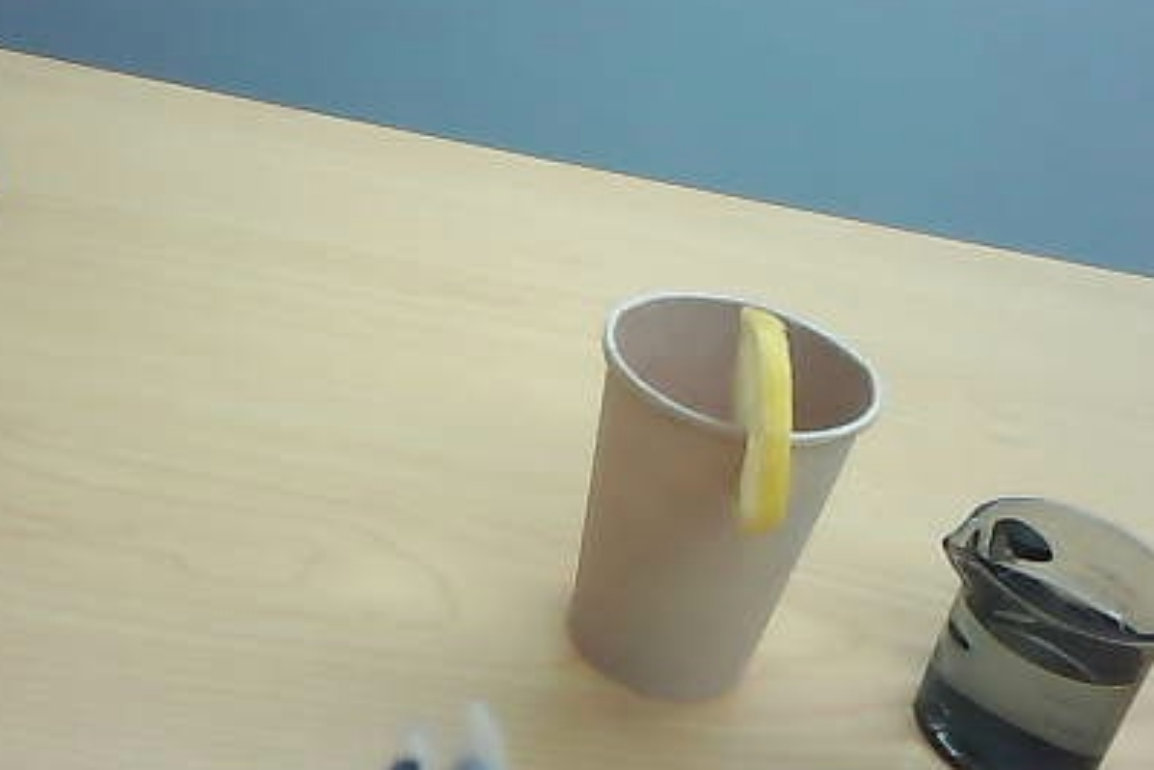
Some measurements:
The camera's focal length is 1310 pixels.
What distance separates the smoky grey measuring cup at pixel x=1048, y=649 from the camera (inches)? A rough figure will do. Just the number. 13
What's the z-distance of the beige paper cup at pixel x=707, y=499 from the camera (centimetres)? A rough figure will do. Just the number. 32
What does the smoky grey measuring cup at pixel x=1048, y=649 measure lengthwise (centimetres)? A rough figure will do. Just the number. 8
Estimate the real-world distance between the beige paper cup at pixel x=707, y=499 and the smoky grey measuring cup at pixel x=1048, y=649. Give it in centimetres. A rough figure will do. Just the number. 10
